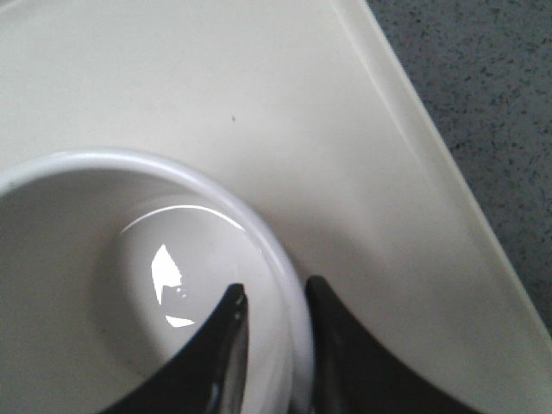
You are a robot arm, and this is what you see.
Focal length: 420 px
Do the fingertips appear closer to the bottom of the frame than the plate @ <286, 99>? yes
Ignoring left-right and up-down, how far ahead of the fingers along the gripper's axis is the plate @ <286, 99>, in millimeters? 87
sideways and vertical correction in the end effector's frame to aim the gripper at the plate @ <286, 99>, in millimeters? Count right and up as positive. (2, 46)
